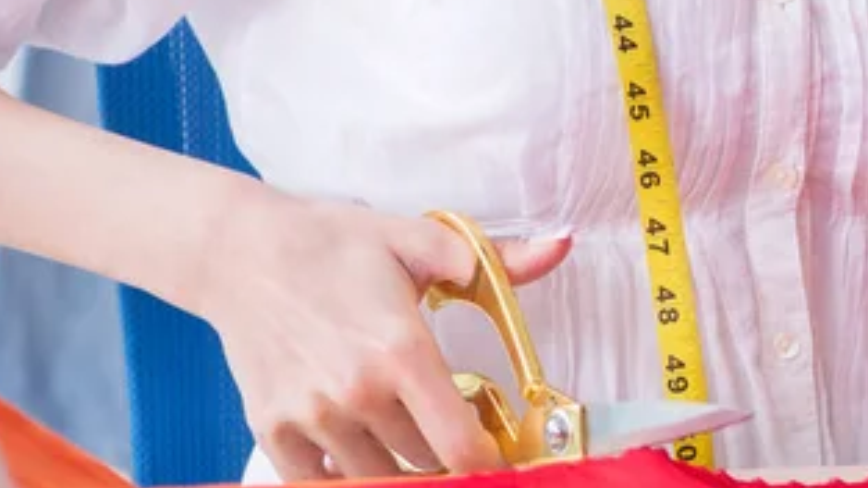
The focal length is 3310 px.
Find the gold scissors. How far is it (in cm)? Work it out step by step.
Location: (542, 397)
Endpoints: (434, 286), (650, 447)
Apparent span = sqrt((650 - 434)**2 + (447 - 286)**2) = 269 px
Actual span ~ 9.0 cm
Distance = focal length * actual span / apparent span = 3310 * 9.0 / 269 = 110.7 cm
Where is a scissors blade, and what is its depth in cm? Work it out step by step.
Location: (653, 422)
Endpoints: (589, 431), (747, 414)
Apparent span = sqrt((747 - 589)**2 + (431 - 414)**2) = 159 px
Actual span ~ 5.3 cm
Distance = focal length * actual span / apparent span = 3310 * 5.3 / 159 = 110.3 cm
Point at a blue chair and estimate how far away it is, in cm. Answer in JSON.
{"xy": [189, 350], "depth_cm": 142.5}
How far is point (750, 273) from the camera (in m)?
1.302
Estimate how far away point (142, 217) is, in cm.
117.8
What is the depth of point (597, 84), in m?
1.269
